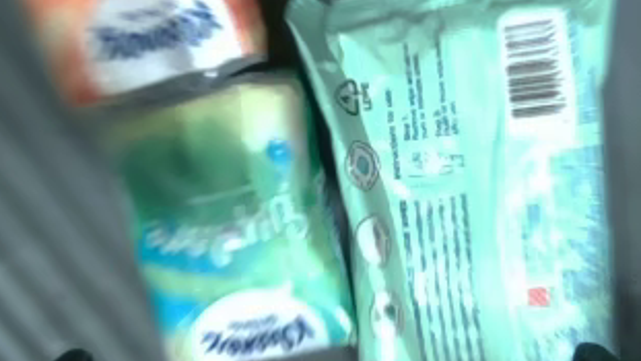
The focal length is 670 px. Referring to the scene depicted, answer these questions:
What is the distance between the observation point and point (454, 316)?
175mm

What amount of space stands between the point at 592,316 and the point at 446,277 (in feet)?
0.13

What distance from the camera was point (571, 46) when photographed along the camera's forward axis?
0.552 ft

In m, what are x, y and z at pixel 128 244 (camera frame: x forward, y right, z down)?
(0.203, -0.058, 0.019)

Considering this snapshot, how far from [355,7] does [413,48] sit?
2.1 cm

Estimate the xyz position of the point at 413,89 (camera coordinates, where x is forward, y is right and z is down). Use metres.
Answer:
(0.168, 0.023, -0.023)

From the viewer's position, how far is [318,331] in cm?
17.8

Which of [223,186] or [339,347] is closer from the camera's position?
[223,186]

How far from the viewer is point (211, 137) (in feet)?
0.54

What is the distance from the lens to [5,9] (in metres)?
0.18

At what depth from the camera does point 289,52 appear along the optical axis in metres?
0.18

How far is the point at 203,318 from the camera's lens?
0.18 meters

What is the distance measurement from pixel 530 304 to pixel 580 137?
4.4cm

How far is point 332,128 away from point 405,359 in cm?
6.3

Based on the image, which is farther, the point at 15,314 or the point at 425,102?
the point at 15,314

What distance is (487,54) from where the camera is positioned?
0.17 metres

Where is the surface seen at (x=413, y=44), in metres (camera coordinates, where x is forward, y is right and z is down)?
(0.168, 0.023, -0.034)

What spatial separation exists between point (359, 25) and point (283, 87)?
0.086ft

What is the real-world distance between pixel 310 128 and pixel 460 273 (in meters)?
0.05

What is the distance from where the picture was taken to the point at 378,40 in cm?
16.9
